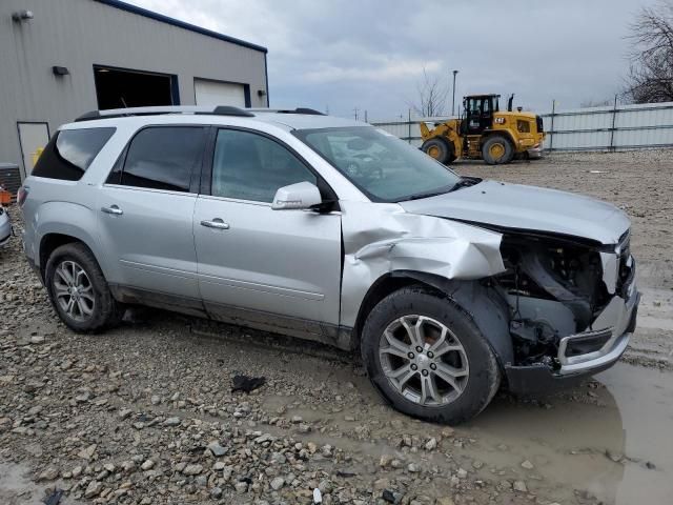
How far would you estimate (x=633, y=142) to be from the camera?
26.7 m

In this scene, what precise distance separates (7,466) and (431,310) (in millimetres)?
2476

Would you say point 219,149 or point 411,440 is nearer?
point 411,440

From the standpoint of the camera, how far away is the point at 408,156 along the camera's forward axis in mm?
4254

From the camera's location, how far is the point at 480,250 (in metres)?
2.92

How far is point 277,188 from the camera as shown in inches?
143

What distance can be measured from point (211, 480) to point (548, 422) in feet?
6.56

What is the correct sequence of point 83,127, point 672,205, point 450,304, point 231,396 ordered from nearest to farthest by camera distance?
point 450,304
point 231,396
point 83,127
point 672,205

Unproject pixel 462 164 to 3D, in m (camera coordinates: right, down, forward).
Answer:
(5.16, -3.61, 22.20)

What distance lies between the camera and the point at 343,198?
132 inches

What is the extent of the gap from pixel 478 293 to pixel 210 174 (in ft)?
6.71

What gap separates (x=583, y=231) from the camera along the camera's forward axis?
296 cm

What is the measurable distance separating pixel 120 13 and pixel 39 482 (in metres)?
16.6

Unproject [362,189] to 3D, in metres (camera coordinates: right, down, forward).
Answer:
(0.16, -0.39, 3.38)

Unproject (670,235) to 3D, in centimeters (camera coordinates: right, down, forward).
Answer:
(468, -24, 757)

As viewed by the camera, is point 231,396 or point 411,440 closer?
point 411,440

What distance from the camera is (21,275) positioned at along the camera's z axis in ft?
21.8

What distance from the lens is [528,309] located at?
3.11 m

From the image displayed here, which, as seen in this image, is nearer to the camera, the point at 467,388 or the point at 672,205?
the point at 467,388

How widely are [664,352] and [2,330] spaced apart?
550 cm

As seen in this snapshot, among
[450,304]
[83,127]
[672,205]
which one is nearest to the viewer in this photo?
[450,304]

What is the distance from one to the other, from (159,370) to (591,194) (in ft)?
34.4

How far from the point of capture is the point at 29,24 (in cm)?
1372
